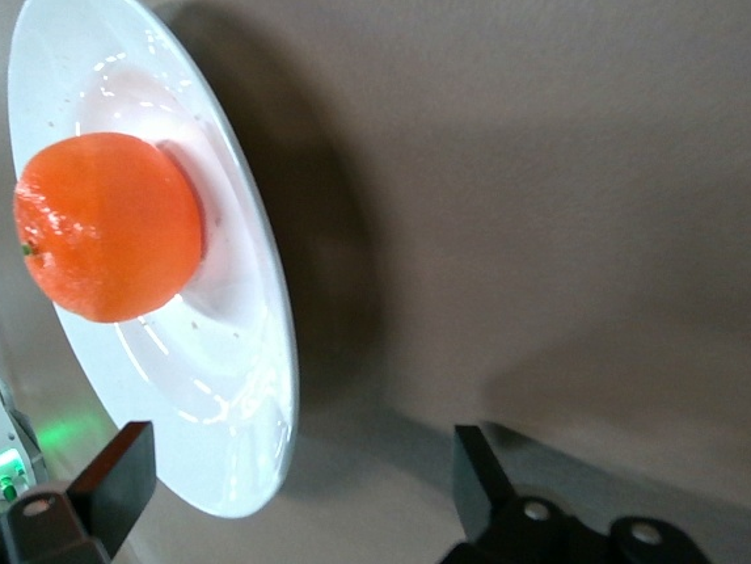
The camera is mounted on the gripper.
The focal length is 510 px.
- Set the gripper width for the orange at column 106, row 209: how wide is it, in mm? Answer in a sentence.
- Edge to edge, the orange at column 106, row 209 spans 66mm.
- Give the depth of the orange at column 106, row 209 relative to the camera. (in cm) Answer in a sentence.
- In camera coordinates, the orange at column 106, row 209 has a depth of 18.1cm.
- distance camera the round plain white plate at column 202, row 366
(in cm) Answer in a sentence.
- The round plain white plate at column 202, row 366 is at a depth of 24.8cm.
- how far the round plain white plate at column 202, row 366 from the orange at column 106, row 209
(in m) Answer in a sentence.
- Taking depth into account, the round plain white plate at column 202, row 366 and the orange at column 106, row 209 are 0.100m apart.
